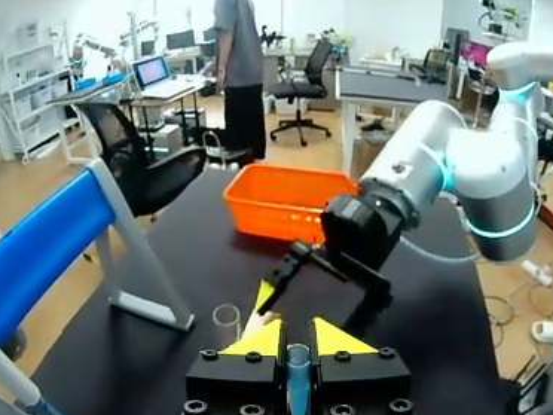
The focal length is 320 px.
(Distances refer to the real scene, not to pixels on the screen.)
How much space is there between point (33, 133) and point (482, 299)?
4830 millimetres

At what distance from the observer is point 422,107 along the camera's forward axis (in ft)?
1.351

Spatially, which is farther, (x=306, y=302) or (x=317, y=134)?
(x=317, y=134)

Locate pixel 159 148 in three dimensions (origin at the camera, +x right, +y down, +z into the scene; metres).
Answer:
(-1.031, -0.518, 2.616)

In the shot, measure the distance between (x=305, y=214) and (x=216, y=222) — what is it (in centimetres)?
22.0

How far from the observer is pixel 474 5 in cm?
355.0

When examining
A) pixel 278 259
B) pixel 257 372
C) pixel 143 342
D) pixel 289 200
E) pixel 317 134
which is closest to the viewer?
pixel 257 372

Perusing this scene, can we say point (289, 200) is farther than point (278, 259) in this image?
Yes

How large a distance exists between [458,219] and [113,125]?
127.3 cm

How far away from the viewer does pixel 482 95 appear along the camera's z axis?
360.6 centimetres

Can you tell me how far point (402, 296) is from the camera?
1.612 ft

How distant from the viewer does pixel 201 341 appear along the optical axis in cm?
43.5

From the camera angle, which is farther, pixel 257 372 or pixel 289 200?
pixel 289 200

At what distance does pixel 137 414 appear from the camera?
0.325m

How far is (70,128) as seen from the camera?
402.7 cm

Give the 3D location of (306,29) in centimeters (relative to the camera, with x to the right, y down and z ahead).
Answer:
(45.7, -289.2, 452.0)

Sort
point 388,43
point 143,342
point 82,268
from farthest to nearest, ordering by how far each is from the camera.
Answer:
point 388,43
point 82,268
point 143,342

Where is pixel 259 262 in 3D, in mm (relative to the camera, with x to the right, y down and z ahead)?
(-32, 102, 579)

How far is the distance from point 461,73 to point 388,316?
473.7cm

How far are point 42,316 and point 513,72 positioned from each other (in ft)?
7.061

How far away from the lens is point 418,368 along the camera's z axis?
37.4cm

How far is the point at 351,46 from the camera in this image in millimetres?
4495

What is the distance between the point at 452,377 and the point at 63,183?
3.247m
